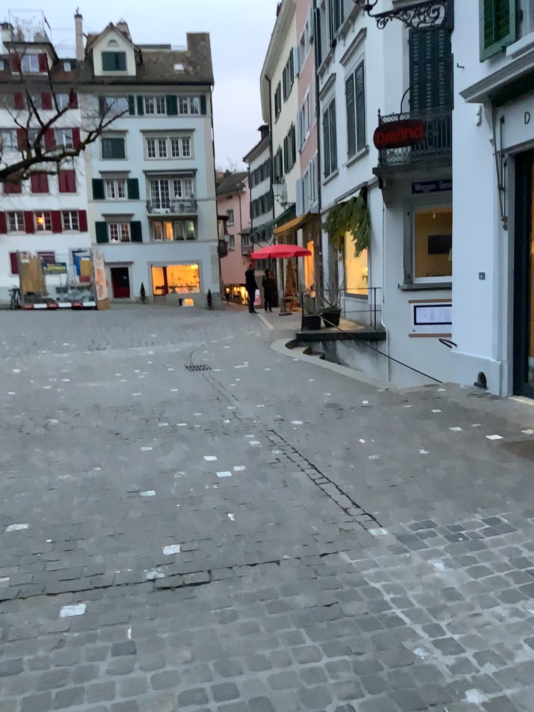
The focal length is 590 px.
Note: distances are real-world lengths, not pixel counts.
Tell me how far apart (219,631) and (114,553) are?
2.86ft

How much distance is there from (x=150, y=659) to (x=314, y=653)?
58cm

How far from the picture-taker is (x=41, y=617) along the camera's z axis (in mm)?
2326

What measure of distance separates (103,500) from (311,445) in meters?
1.74

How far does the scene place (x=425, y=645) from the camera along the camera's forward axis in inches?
83.6

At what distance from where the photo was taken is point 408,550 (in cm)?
286

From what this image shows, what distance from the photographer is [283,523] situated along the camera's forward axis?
324cm

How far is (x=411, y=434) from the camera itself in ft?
15.8

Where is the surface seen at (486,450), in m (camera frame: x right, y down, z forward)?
(1.60, 0.74, 4.27)

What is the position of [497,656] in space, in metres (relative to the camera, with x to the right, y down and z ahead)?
(0.81, 1.07, 2.05)

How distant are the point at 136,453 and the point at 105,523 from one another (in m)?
1.29

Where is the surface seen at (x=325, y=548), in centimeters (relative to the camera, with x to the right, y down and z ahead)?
(30, 99, 292)

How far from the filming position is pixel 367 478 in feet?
12.8

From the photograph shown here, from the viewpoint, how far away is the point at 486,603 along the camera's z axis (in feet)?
7.77

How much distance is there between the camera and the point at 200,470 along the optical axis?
4.15m

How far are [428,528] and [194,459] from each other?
1896 mm

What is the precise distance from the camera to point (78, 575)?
2660 millimetres
